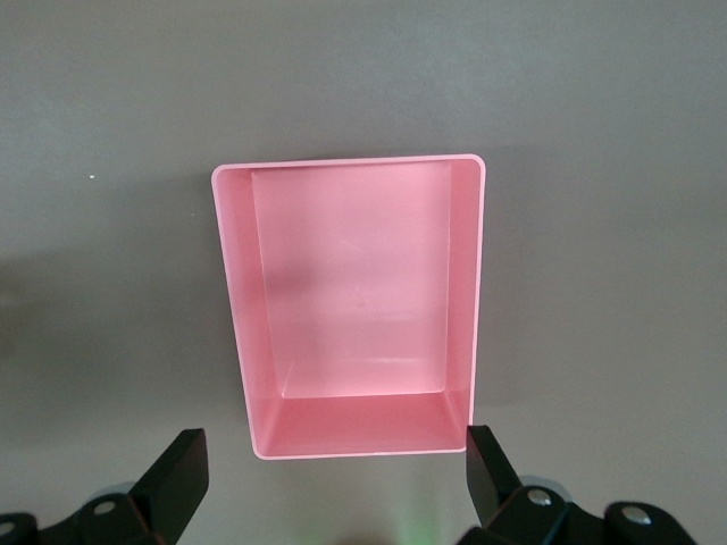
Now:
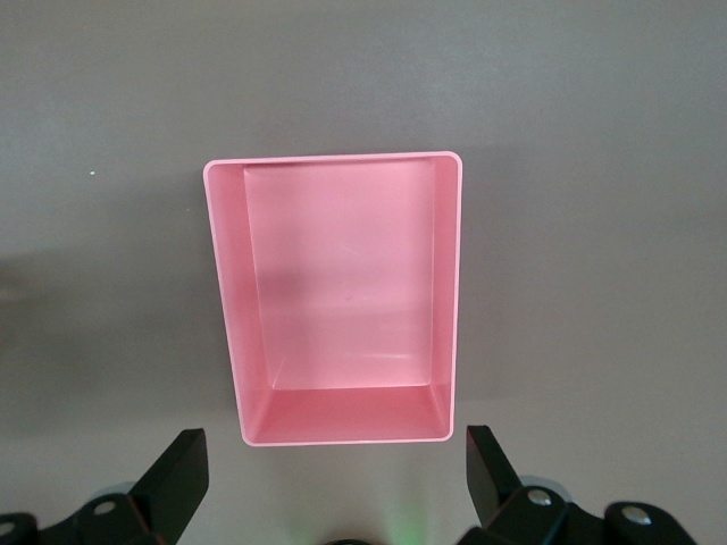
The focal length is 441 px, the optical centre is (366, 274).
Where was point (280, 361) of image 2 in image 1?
[289, 369]
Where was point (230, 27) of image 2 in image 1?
[236, 22]
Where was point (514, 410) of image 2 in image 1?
[529, 416]
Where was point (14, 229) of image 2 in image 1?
[10, 236]
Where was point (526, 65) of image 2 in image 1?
[547, 61]
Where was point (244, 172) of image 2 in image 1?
[252, 175]
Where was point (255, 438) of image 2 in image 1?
[266, 451]
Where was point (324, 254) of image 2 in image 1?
[335, 259]
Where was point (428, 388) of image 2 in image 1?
[443, 395]
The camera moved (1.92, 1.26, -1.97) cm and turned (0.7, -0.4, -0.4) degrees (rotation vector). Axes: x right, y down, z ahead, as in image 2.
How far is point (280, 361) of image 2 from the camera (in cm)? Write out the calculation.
Match in image 1: (289, 369)
Lens distortion: small
With the camera's turn undone = (289, 369) rotated by (-0.7, 0.4, 0.4) degrees = (291, 374)
Parallax in y = 374 - 361 = 13 px
Pixels from centre = 374 - 274 = 100 px
Depth = (focal length * move down - pixels from centre * move ahead) / parallax = (441 * 1.26 - 100 * (-1.97)) / 13 = (555.66 - (-197)) / 13 = 752.66 / 13 = 57.9 cm
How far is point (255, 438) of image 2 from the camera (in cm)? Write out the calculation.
Match in image 1: (266, 451)
Lens distortion: small
With the camera's turn undone = (266, 451) rotated by (-0.7, 0.4, 0.4) degrees = (267, 456)
Parallax in y = 456 - 438 = 18 px
Pixels from centre = 456 - 274 = 182 px
Depth = (focal length * move down - pixels from centre * move ahead) / parallax = (441 * 1.26 - 182 * (-1.97)) / 18 = (555.66 - (-358.54)) / 18 = 914.2 / 18 = 50.8 cm
